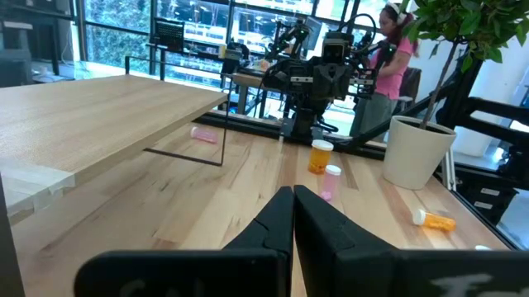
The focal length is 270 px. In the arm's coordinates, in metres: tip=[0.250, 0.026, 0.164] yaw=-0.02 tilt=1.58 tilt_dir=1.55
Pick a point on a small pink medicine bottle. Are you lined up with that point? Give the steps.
Small pink medicine bottle: at (333, 172)
Spot straight below the gripper: below the picture
Offset right in the picture ≈ 0.125 m
Offset up in the picture ≈ 0.328 m
Picture right, in the arm's axes = (cos(yaw), sin(yaw)) = (cos(-0.02), sin(-0.02)) = (1.000, -0.020)
Picture up, in the arm's axes = (-sin(yaw), cos(yaw)) = (0.020, 1.000)
Move = offset right * picture right + offset up * picture up = 0.125 * (1.000, -0.020) + 0.328 * (0.020, 1.000) = (0.132, 0.326) m
Goal = tip + move = (0.250, 0.026) + (0.132, 0.326) = (0.382, 0.352) m
Length of the move = sqrt(0.132^2 + 0.326^2) = 0.352 m
Lined up (within 0.02 m)? 0.352 >= 0.02, so no
